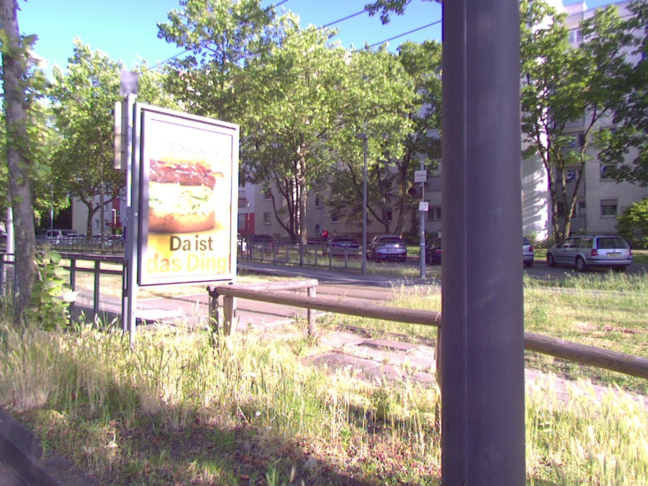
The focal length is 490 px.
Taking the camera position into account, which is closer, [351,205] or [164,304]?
[164,304]

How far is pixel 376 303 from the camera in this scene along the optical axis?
992 centimetres

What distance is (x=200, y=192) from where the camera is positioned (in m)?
5.79

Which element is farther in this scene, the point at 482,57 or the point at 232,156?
the point at 232,156

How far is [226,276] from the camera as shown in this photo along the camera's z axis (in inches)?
238

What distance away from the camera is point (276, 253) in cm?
1941

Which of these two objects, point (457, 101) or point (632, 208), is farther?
point (632, 208)

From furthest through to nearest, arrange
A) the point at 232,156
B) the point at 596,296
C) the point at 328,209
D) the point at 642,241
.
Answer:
1. the point at 328,209
2. the point at 642,241
3. the point at 596,296
4. the point at 232,156

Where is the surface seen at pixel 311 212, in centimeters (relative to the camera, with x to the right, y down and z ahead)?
(-142, -311, 5233)

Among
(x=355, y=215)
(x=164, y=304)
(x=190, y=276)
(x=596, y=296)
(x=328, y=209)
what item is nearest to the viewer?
(x=190, y=276)

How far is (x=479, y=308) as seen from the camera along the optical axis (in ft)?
28.9

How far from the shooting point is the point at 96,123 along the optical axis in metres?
29.4

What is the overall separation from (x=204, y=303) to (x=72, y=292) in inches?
179

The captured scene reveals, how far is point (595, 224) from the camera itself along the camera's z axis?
3931 centimetres

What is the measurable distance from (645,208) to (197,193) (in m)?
35.9

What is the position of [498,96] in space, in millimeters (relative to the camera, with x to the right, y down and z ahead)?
(679, -554, 1935)

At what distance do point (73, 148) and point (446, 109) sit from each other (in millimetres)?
33696

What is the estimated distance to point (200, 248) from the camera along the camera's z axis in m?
5.81

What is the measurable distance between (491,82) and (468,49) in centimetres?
20

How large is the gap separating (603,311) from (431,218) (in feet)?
128

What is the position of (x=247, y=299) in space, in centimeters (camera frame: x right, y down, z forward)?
(-162, 116, 1043)

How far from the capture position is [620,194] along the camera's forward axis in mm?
38353

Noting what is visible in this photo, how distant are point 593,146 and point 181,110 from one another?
33.8 meters
